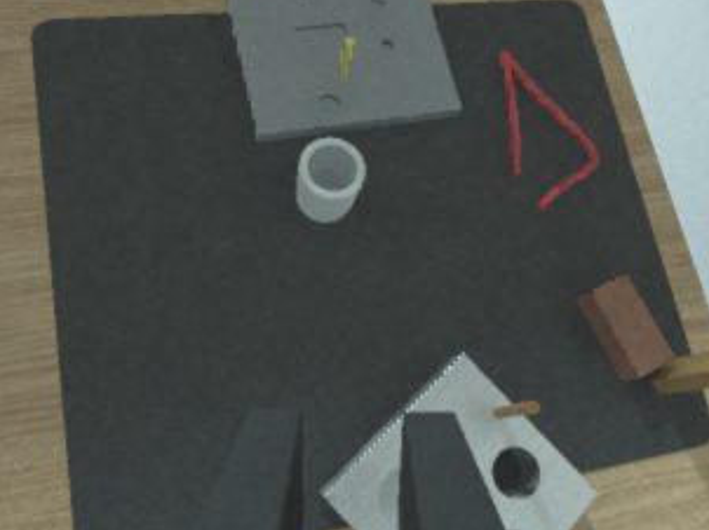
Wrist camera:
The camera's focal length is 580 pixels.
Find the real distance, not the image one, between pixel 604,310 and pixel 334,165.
19 cm

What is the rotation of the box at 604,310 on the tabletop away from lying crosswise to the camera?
63 degrees

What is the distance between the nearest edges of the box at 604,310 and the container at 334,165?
16 cm

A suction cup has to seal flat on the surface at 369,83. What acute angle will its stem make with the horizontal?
90 degrees

